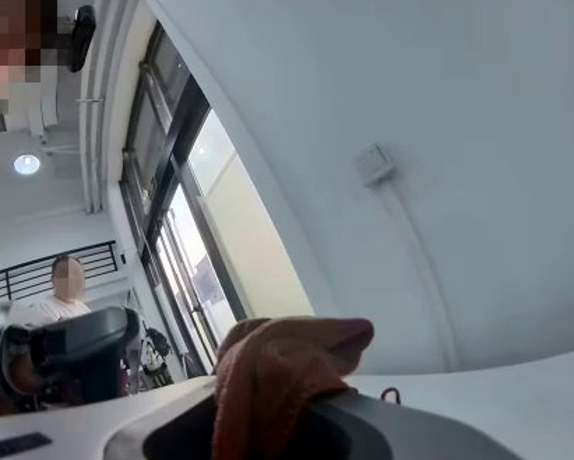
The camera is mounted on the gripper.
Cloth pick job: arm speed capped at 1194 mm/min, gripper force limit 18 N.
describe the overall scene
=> A tilted indoor view with a reddish-brown cloth draped at the gripper in the foreground and a pale wall with a small white box and cable trunking on the right. Tall dark-framed windows run up the middle-left. On the left there is a person in a light top with a blurred-out face, behind some dark equipment, with a black railing further back.
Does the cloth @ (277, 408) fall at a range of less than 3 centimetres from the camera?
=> No.
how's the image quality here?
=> Slightly soft and tilted, with bright windows
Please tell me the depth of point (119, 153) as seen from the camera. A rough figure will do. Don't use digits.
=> Three hundred thirteen centimetres.
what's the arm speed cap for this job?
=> The arm speed is capped at 1194 mm/min.
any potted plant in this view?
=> No, I don't see a potted plant anywhere in the frame.
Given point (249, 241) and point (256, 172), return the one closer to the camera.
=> Point (256, 172).
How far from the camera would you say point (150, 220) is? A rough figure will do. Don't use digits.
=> Two hundred twenty-seven centimetres.
